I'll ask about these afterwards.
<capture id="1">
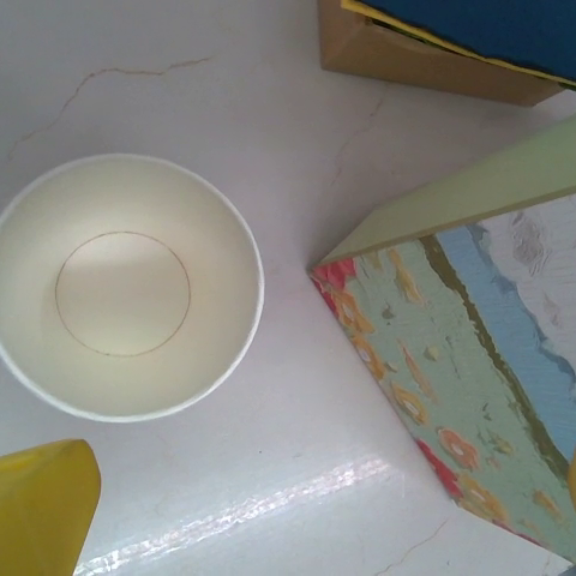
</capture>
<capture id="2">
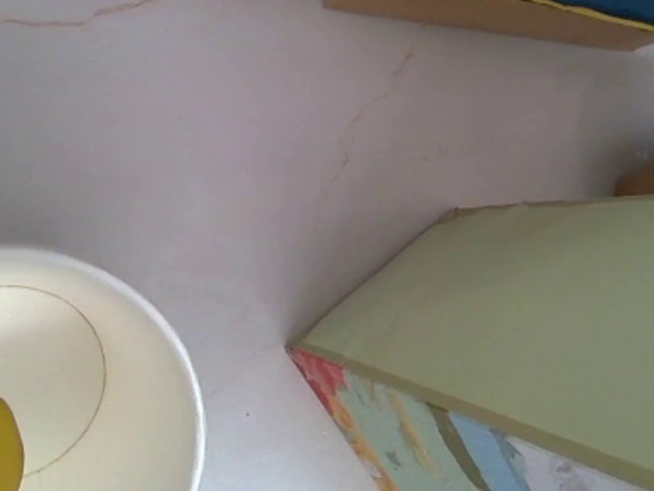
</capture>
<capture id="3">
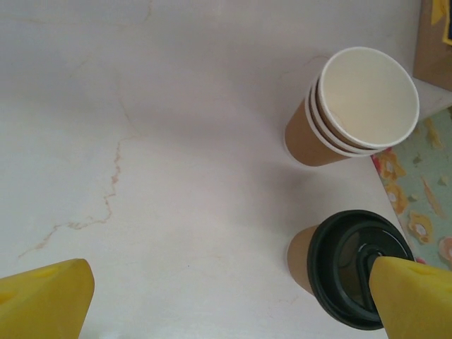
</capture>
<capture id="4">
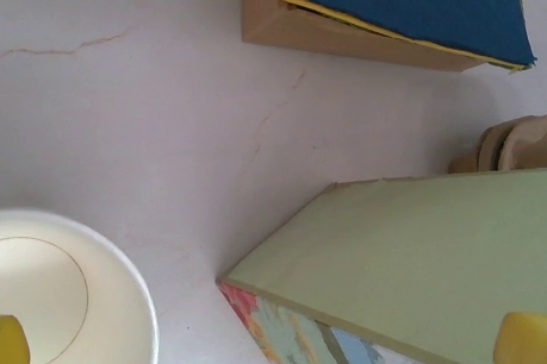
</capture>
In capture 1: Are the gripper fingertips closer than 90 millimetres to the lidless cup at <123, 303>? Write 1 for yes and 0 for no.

0

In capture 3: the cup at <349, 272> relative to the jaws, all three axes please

88 millimetres to the right, 83 millimetres down, 80 millimetres forward.

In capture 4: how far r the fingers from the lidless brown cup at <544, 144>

357 millimetres.

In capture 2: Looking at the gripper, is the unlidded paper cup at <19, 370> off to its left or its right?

Left.

